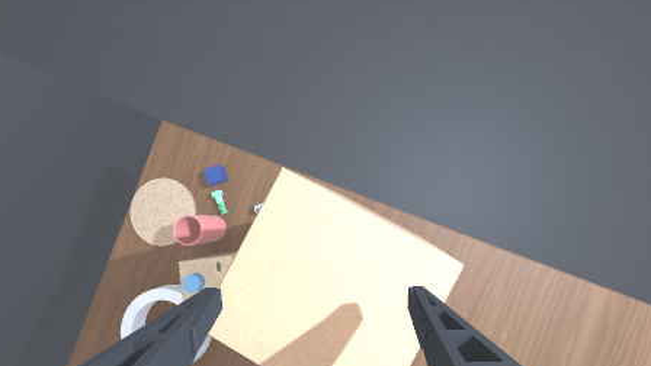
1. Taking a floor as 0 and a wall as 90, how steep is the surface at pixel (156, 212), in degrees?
0
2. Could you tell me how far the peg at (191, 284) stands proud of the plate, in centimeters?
1.1
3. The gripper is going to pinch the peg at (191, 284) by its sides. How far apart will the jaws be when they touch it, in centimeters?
1.9
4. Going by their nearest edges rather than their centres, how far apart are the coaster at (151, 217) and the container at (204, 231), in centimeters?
1.1
